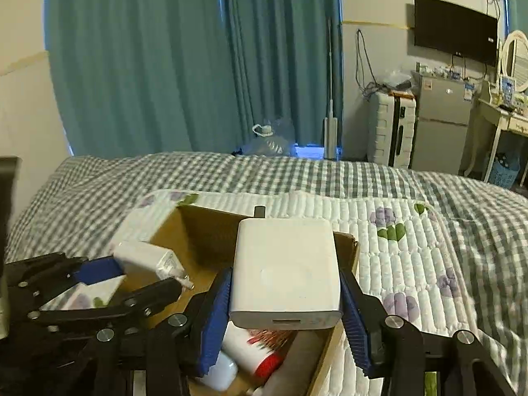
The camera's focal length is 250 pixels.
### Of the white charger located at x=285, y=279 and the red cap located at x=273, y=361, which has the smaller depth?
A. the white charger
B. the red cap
A

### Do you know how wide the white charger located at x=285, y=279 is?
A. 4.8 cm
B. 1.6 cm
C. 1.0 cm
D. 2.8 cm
A

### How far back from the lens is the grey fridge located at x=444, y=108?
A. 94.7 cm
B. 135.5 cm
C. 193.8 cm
B

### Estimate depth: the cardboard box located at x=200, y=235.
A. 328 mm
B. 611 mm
A

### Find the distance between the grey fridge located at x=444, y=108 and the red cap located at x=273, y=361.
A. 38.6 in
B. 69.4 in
B

